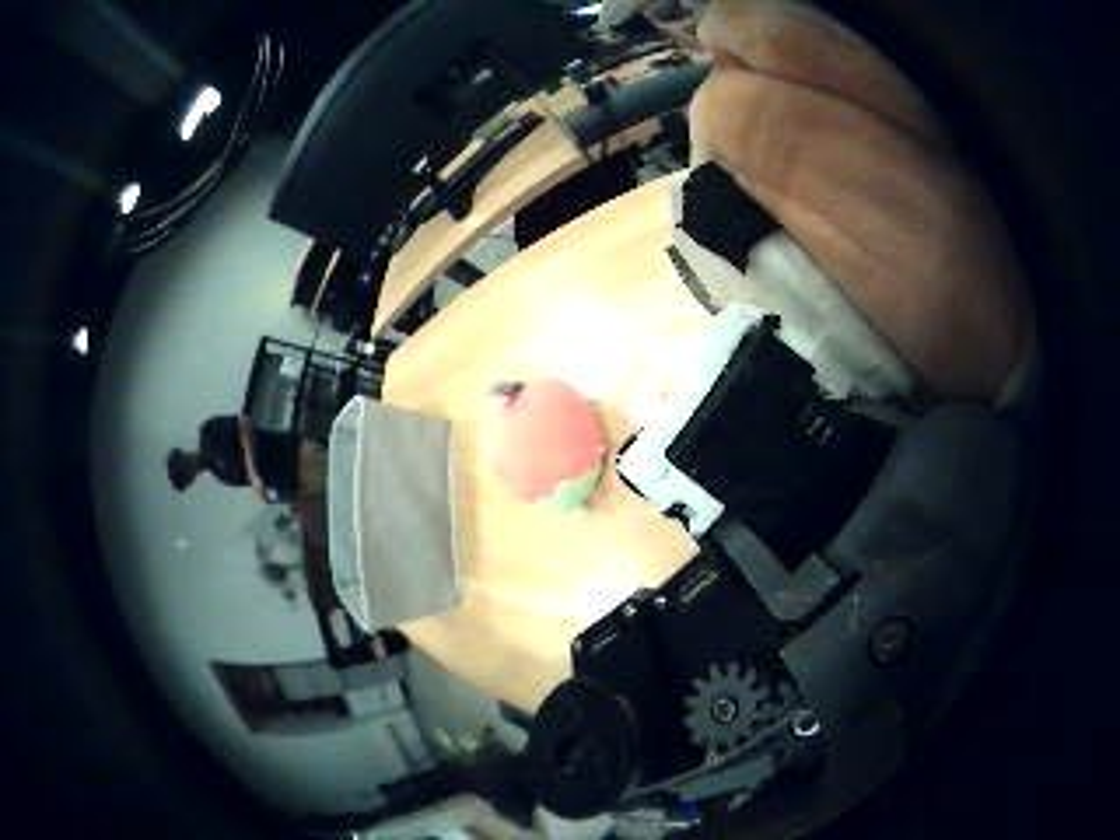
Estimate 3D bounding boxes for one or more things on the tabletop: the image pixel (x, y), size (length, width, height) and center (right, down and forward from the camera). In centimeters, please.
- red toy fruit: [547, 442]; [11.3, 9.1, 9.3]; [0.0, 2.4, 25.6] cm

